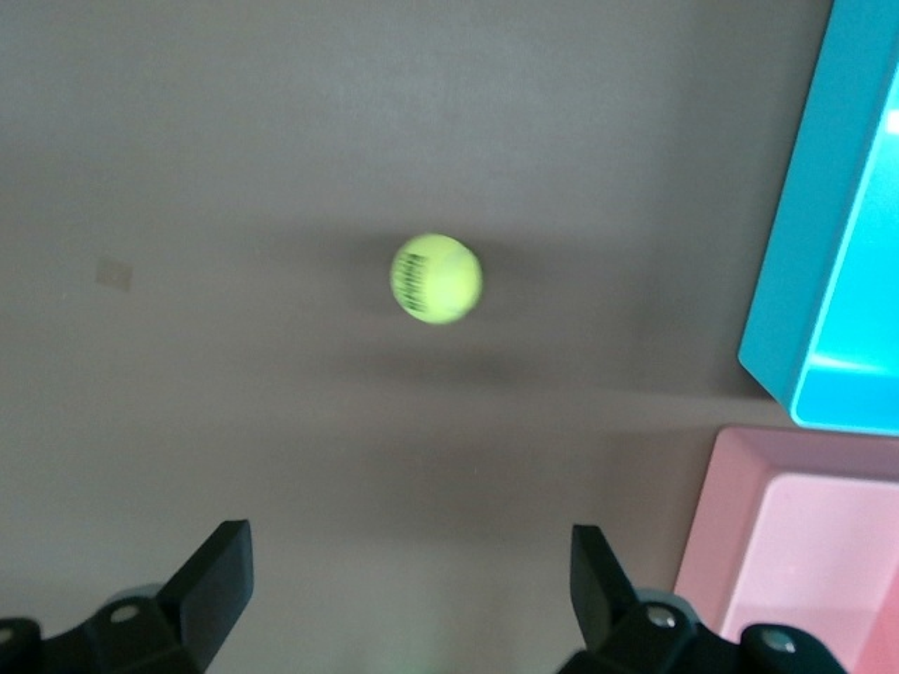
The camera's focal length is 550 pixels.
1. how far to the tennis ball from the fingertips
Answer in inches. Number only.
9.8
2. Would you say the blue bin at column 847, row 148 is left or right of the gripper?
right
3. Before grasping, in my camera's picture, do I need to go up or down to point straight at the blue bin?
up
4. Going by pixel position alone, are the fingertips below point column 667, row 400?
yes
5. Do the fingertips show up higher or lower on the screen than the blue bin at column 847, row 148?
lower
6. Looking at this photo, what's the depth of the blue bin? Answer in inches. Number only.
14.1
